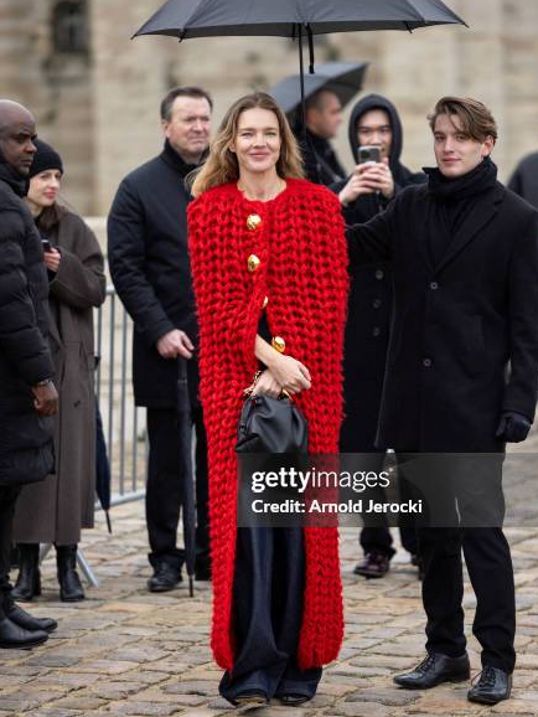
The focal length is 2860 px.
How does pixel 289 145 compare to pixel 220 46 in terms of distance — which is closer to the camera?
pixel 289 145

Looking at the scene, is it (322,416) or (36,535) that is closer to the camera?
(322,416)

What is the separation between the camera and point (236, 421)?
980 cm

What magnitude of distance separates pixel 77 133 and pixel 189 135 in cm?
2260

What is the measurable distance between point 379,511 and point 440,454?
351cm

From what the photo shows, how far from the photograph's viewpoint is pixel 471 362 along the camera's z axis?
32.3 feet

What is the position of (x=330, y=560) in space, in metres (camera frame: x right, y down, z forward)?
(0.21, 0.69, 9.84)

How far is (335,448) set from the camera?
10.0m

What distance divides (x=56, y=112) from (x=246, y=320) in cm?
2621

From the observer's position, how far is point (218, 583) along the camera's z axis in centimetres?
982

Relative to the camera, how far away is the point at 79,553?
1325 centimetres

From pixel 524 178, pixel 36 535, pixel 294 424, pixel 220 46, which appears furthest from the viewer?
pixel 220 46

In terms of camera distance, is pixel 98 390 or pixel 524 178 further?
pixel 524 178

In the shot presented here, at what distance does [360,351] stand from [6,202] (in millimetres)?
2518

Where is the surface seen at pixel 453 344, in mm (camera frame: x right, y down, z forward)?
(636, -49, 9893)

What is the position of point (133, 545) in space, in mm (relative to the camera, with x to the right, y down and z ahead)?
(-696, 957, 14678)

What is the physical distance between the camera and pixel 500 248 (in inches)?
388

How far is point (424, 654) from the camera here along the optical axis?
10.9 meters

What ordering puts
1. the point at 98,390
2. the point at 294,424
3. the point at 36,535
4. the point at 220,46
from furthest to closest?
1. the point at 220,46
2. the point at 98,390
3. the point at 36,535
4. the point at 294,424

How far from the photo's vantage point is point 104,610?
40.4ft

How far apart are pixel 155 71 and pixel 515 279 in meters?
23.1

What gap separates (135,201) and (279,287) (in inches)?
133

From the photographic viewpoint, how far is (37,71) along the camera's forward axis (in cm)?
3582
